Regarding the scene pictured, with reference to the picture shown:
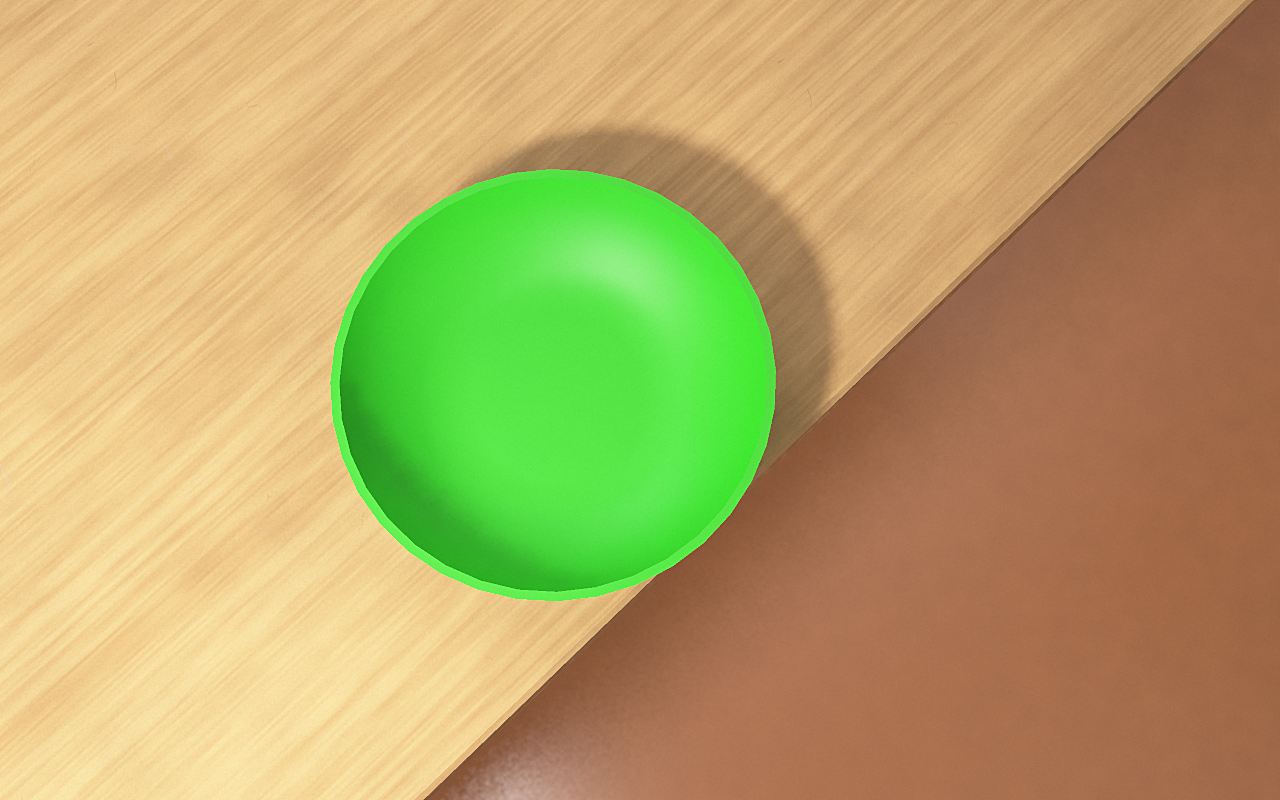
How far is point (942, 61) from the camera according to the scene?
1.574 feet

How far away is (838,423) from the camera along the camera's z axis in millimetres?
1299

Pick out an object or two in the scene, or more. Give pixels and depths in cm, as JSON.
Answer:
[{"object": "bowl", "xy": [553, 385], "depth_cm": 44.5}]

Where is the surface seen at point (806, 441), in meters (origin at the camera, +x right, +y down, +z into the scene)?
(0.169, 0.042, 1.294)

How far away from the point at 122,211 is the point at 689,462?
22.6 centimetres

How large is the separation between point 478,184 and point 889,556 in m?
0.918

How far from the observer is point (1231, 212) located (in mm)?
1356

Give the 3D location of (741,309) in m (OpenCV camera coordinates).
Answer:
(0.034, -0.031, 0.429)

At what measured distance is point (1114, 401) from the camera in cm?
130.7

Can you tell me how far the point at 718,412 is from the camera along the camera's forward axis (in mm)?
434

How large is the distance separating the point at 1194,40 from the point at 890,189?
133mm

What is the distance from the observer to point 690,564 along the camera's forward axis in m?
1.264

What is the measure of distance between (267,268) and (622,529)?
16.0 centimetres

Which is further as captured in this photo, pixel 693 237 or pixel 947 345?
pixel 947 345

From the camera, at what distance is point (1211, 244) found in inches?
53.04

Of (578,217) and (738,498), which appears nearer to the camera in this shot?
(738,498)

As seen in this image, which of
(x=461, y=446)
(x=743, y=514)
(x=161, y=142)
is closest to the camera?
(x=461, y=446)

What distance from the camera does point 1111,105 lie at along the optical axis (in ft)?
1.563
